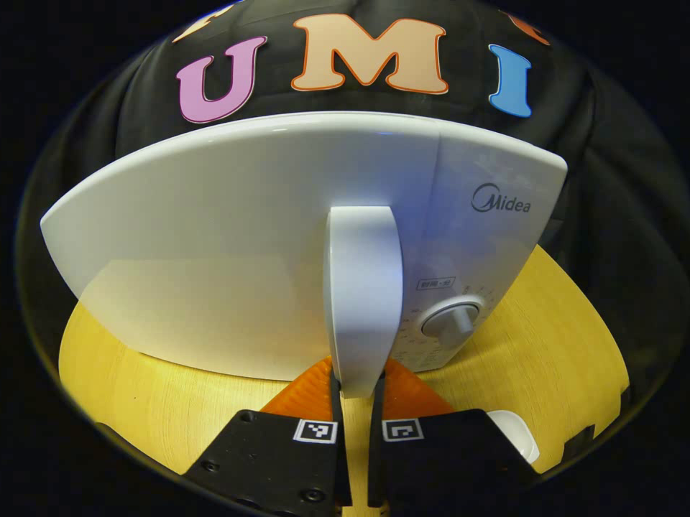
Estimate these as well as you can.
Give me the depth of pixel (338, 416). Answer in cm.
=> Close to 7.1 cm.
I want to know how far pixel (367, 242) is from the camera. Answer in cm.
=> That's 6.3 cm.
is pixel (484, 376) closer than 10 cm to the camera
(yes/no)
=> No.
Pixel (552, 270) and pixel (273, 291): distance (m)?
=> The distance is about 0.493 m.
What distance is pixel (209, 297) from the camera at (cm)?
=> Looks like 10.4 cm.
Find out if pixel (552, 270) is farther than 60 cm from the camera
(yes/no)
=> No.
